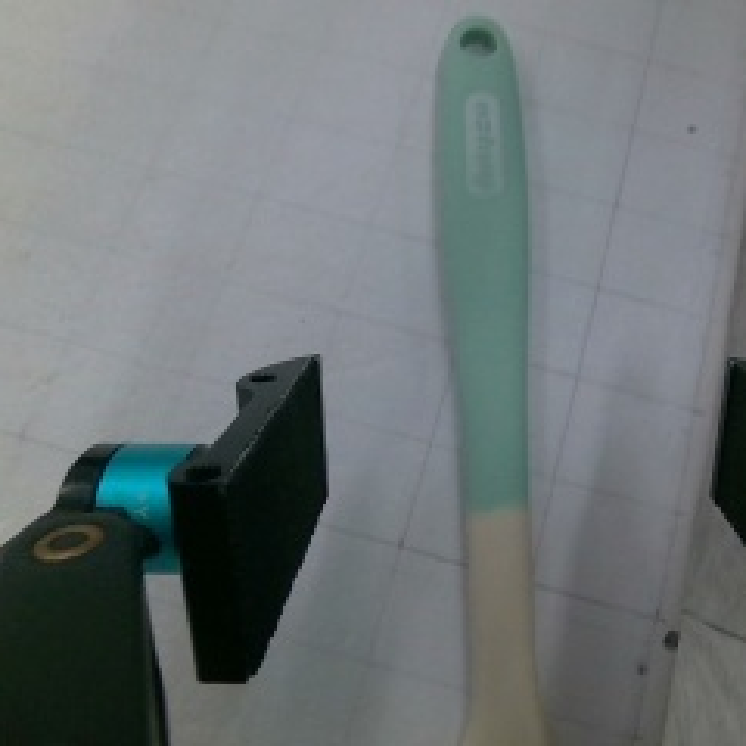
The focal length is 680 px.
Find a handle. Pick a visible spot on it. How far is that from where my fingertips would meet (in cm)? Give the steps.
Where the fingertips would meet: pixel (514, 417), depth: about 11.4 cm
Handle: pixel (486, 312), depth: about 13.3 cm
Forward = object depth - fingertip depth = 13.3 - 11.4 = 1.9 cm
Right of the fingertips: about -0.4 cm
Down from the fingertips: about -1.9 cm
Total distance = sqrt(forward^2 + right^2 + down^2) = sqrt(1.9^2 + (-0.4)^2 + (-1.9)^2) = 2.7 cm
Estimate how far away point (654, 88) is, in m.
0.15
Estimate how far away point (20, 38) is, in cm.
14.7
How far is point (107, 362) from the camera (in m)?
0.13
